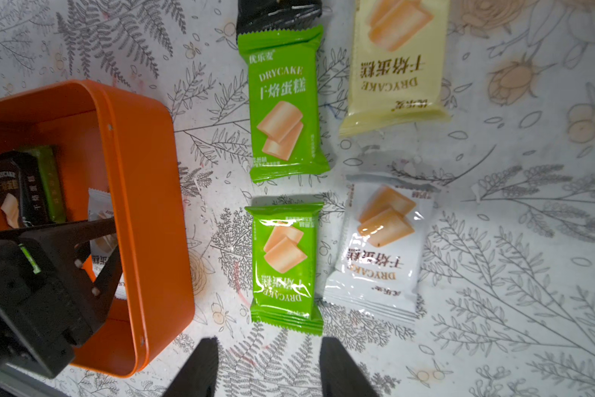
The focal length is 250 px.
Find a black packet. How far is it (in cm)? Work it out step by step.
Pixel: (278, 5)
Edges: (238, 7), (321, 7)
Size in pixels = 321 - 238 = 83 px
Real size ≈ 5.0 cm
Distance = focal length * real size / size in pixels = 250 * 5.0 / 83 = 15.1 cm
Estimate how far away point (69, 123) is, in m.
0.230
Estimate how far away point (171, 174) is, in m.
0.193
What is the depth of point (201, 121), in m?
0.188
